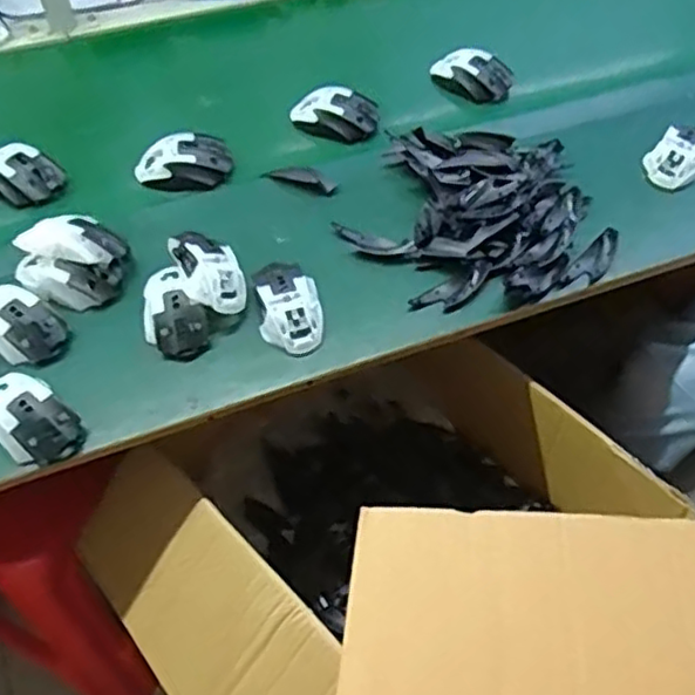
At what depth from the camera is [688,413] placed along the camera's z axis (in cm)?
95.7

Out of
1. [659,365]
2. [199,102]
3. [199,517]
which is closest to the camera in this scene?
[199,517]

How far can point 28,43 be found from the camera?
1174 millimetres

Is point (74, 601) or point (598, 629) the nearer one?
point (598, 629)

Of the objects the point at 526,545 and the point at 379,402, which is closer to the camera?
the point at 526,545

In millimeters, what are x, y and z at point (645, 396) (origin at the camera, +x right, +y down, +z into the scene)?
(406, 67, 990)

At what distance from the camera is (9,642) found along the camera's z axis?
4.243 feet

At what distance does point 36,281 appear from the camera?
2.738 ft

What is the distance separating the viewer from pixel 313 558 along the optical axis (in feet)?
3.167

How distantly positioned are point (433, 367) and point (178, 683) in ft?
1.734

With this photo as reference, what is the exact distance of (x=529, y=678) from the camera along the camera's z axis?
1.539 feet

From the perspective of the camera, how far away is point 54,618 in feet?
3.709

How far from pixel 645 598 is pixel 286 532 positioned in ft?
1.897

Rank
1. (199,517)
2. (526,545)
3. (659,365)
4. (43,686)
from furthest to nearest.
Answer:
(43,686) → (659,365) → (199,517) → (526,545)

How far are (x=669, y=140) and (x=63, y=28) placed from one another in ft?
2.993

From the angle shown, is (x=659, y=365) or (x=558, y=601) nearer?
(x=558, y=601)

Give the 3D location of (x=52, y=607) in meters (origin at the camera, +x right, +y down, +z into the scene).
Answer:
(-0.435, 0.385, 1.119)

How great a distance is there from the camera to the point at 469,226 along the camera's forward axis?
2.806 feet

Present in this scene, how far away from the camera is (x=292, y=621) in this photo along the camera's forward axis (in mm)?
718

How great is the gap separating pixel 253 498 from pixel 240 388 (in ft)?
0.907

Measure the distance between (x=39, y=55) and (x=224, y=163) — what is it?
404 mm

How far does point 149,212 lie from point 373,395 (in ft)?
1.294

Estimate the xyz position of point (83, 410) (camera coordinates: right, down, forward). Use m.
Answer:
(-0.266, 0.064, 0.768)
